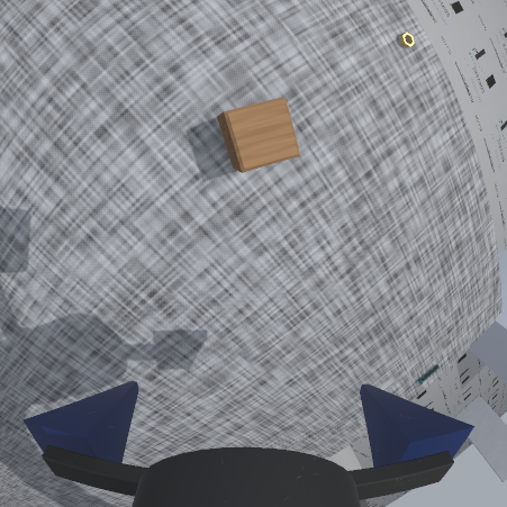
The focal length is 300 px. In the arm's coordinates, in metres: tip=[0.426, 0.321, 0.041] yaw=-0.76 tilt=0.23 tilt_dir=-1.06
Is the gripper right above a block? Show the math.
Block: at (259, 134)
Where the gripper would land: (220, 289)
Gap right in the picture ≈ 0.017 m
Gap up in the picture ≈ 0.094 m
Picture right, in the arm's axes = (cos(yaw), sin(yaw)) = (cos(-0.76), sin(-0.76)) = (0.725, -0.689)
Picture up, in the arm's axes = (-sin(yaw), cos(yaw)) = (0.689, 0.725)
Move = gap right × picture right + gap up × picture up = 0.017 × (0.725, -0.689) + 0.094 × (0.689, 0.725) = (0.077, 0.056) m
New position = tip + move = (0.426, 0.321) + (0.077, 0.056) = (0.503, 0.377) m
Distance to move = √(0.077² + 0.056²) = 0.095 m
Lined up (within 0.02 m)? 0.095 ≥ 0.02, so no
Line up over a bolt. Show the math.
Bolt: at (427, 374)
Where the gripper would land: (220, 289)
Gap right in the picture ≈ 0.229 m
Gap up in the picture ≈ -0.138 m
Picture right, in the arm's axes = (cos(yaw), sin(yaw)) = (cos(-0.76), sin(-0.76)) = (0.725, -0.689)
Picture up, in the arm's axes = (-sin(yaw), cos(yaw)) = (0.689, 0.725)
Move = gap right × picture right + gap up × picture up = 0.229 × (0.725, -0.689) + (-0.138) × (0.689, 0.725) = (0.071, -0.258) m
New position = tip + move = (0.426, 0.321) + (0.071, -0.258) = (0.497, 0.063) m
Distance to move = √(0.071² + (-0.258)²) = 0.268 m
Already lined up (within 0.02 m)? 0.268 ≥ 0.02, so no
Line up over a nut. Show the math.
Nut: at (404, 41)
Where the gripper would land: (220, 289)
Gap right in the picture ≈ 0.122 m
Gap up in the picture ≈ 0.170 m
Picture right, in the arm's axes = (cos(yaw), sin(yaw)) = (cos(-0.76), sin(-0.76)) = (0.725, -0.689)
Picture up, in the arm's axes = (-sin(yaw), cos(yaw)) = (0.689, 0.725)
Move = gap right × picture right + gap up × picture up = 0.122 × (0.725, -0.689) + 0.170 × (0.689, 0.725) = (0.206, 0.039) m
New position = tip + move = (0.426, 0.321) + (0.206, 0.039) = (0.632, 0.360) m
Distance to move = √(0.206² + 0.039²) = 0.210 m
Already lined up (within 0.02 m)? 0.210 ≥ 0.02, so no
